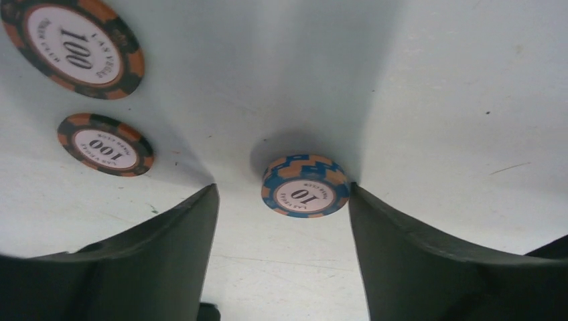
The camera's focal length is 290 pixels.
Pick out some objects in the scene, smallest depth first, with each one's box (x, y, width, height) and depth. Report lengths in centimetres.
- black orange poker chip: [0, 0, 145, 100]; 9.2 cm
- blue poker chip: [261, 154, 89, 64]; 12.7 cm
- black orange poker chip: [58, 113, 97, 64]; 12.7 cm

